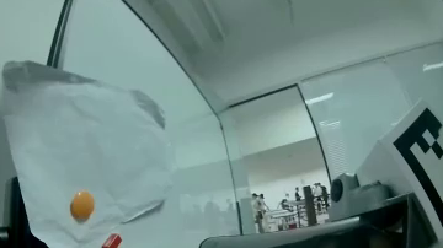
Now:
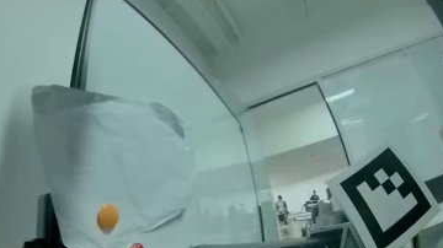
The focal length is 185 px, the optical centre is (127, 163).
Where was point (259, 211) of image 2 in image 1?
[237, 208]
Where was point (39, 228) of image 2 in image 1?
[6, 216]
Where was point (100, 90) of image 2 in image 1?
[77, 72]
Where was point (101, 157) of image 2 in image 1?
[76, 141]
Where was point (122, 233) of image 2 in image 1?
[98, 223]
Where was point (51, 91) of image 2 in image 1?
[24, 67]
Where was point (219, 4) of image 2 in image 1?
[206, 3]
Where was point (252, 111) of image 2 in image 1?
[233, 109]
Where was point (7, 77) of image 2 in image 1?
out of view
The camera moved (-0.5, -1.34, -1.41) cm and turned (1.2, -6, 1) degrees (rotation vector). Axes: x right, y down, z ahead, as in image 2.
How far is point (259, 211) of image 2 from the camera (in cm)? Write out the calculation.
In image 1: (237, 208)
Lens distortion: too large to triangulate
Estimated depth ≈ 101.4 cm
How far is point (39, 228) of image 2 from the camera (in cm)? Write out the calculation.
In image 1: (6, 216)
Lens distortion: too large to triangulate
Estimated depth ≈ 17.4 cm
